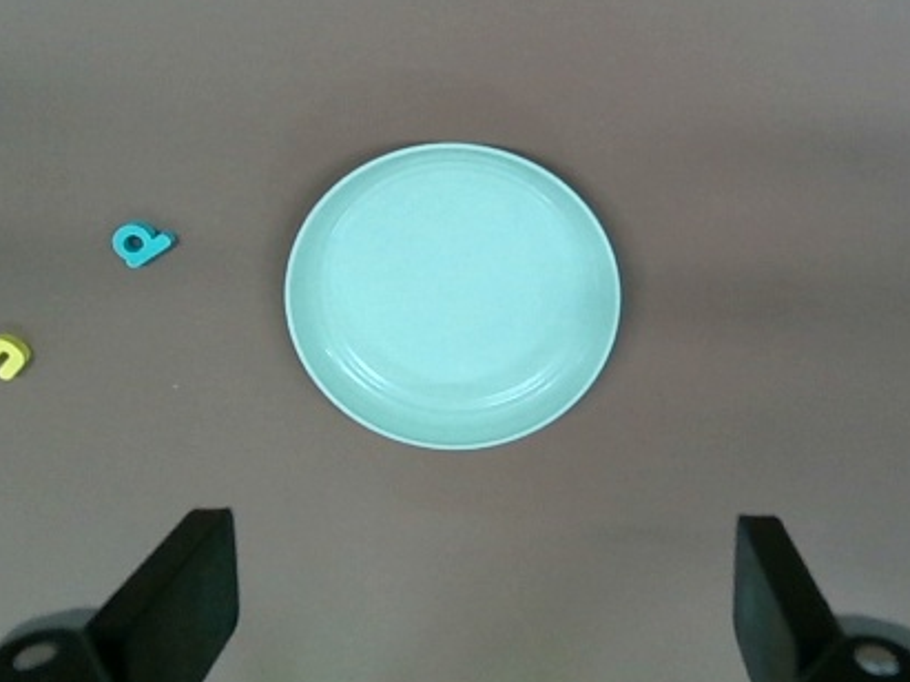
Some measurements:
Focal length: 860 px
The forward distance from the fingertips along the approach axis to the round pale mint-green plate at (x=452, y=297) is 367 millimeters.
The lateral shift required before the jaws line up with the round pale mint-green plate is 46 millimeters to the left.
